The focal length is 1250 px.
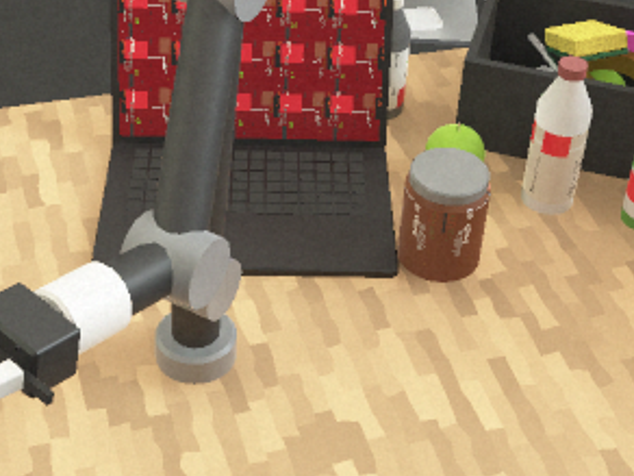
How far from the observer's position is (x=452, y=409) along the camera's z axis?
1.189m

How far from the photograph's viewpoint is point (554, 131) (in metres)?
1.339

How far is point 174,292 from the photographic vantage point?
959mm

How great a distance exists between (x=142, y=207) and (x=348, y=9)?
321 mm

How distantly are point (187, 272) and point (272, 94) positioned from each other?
0.531 m

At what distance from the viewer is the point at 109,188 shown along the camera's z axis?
1.393 metres

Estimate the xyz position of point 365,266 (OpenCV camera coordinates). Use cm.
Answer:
(5.1, 2.9, 131.5)

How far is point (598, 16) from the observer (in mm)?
1550

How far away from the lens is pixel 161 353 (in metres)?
1.186

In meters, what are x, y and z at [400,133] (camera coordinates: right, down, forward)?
(0.102, -0.127, 1.515)

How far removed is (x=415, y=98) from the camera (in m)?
1.572

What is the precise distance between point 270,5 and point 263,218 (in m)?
0.243

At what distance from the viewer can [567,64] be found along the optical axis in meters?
1.312

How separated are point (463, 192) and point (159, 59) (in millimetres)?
402
